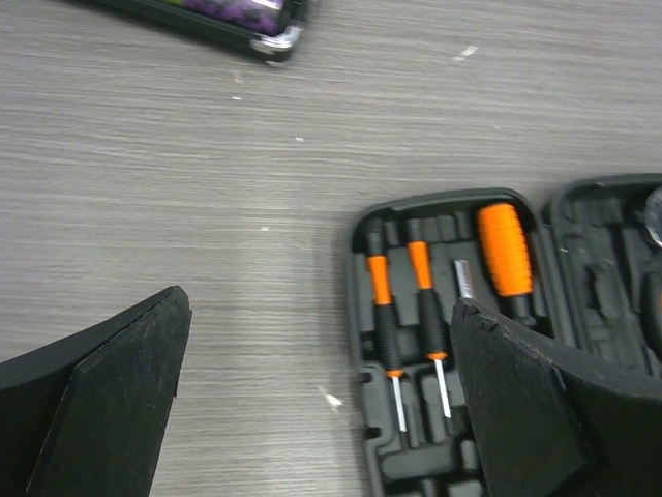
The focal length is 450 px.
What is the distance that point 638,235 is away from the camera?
1.088 feet

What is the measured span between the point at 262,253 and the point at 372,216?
8.1 centimetres

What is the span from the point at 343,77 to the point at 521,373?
30.1 centimetres

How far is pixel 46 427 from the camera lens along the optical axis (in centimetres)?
7.2

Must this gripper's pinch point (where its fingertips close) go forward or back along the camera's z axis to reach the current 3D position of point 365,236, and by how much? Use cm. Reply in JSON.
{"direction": "forward", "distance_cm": 15.0}

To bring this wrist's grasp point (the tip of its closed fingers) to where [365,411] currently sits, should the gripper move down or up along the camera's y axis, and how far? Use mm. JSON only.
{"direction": "down", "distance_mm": 80}

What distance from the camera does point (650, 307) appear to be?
1.045ft

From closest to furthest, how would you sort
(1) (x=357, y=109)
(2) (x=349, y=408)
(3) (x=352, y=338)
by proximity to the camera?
1. (3) (x=352, y=338)
2. (2) (x=349, y=408)
3. (1) (x=357, y=109)

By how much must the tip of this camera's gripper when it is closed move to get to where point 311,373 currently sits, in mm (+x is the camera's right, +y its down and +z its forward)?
(-9, 66, 154)

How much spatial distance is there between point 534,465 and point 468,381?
40 millimetres

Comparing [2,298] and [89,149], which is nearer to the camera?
[2,298]

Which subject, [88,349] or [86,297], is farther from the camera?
[86,297]

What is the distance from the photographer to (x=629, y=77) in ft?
1.259

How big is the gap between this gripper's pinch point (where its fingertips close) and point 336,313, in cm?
16.6

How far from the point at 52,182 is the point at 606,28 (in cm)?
46.6

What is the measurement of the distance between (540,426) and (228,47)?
33.5 centimetres

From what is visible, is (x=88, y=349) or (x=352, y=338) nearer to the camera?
(x=88, y=349)

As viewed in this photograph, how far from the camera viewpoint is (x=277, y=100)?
13.23 inches

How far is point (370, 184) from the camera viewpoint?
13.13 inches

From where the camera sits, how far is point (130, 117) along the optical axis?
318 millimetres

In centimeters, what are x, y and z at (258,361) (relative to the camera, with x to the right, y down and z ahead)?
(-4.9, 7.6, 30.0)

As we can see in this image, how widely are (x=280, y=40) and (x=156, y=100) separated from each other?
0.329 feet

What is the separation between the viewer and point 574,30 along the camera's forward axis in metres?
0.385

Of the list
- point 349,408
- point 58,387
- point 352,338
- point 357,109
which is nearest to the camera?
point 58,387

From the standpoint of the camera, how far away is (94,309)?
11.49 inches

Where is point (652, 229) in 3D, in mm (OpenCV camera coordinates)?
(236, -14, 326)

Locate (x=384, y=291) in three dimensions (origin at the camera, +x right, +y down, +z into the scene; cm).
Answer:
(3.5, 2.8, 29.3)
